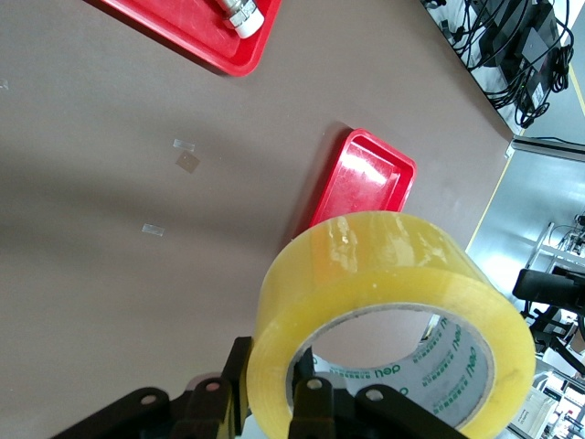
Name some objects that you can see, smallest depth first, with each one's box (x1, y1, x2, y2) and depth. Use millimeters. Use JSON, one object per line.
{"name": "red plastic tray", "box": [97, 0, 281, 76], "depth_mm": 466}
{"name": "red plastic tray", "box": [310, 129, 417, 226], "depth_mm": 790}
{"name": "black cable", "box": [552, 19, 574, 92], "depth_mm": 1088}
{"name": "black cable", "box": [515, 88, 551, 129], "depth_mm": 1162}

